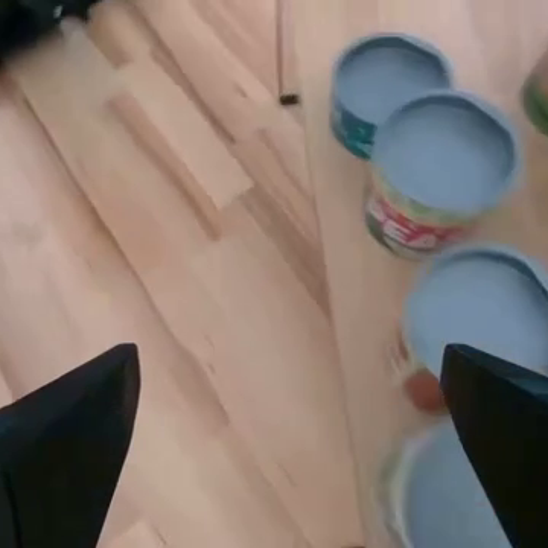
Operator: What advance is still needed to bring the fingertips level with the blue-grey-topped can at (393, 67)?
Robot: About 201 mm.
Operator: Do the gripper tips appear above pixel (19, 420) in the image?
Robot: Yes.
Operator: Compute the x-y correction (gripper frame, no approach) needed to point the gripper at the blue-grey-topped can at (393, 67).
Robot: You'd move 67 mm to the right and 69 mm up.
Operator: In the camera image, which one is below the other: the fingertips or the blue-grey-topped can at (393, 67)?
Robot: In the camera image, the fingertips are below the blue-grey-topped can at (393, 67).
